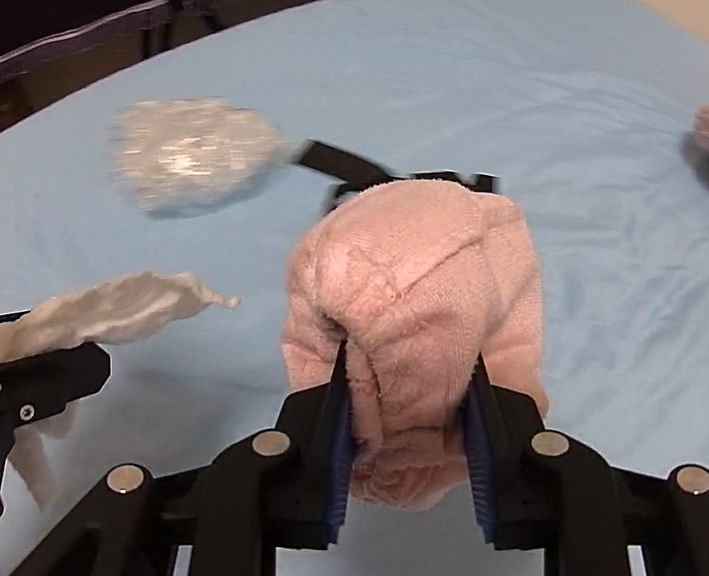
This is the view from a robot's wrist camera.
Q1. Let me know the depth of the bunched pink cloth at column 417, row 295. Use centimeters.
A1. 10.3 cm

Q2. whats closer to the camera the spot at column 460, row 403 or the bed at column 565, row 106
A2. the spot at column 460, row 403

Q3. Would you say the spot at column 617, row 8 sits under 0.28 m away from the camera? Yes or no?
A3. no

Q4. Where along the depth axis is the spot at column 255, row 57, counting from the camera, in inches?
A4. 19.8 in

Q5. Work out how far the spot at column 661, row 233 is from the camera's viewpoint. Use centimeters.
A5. 32.5 cm

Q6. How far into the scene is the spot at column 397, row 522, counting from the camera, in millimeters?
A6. 236 mm

